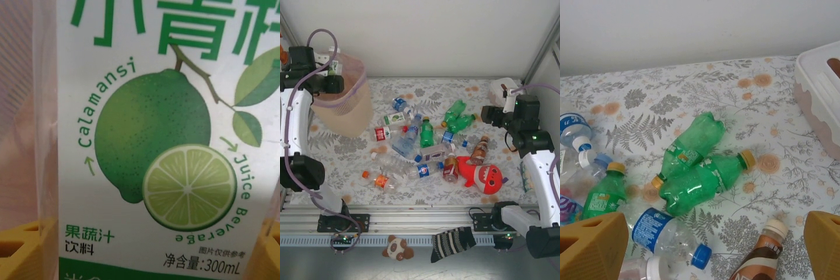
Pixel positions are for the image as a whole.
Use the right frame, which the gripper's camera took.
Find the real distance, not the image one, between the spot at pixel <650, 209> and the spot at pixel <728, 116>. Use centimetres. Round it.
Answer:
23 centimetres
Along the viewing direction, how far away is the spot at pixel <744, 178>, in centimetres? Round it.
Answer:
40 centimetres
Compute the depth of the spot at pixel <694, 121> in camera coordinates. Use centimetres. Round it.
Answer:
41 centimetres
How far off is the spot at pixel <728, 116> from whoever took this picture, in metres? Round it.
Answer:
0.47 metres
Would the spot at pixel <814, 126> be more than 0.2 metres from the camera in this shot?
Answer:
yes
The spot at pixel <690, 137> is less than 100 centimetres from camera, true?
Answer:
yes
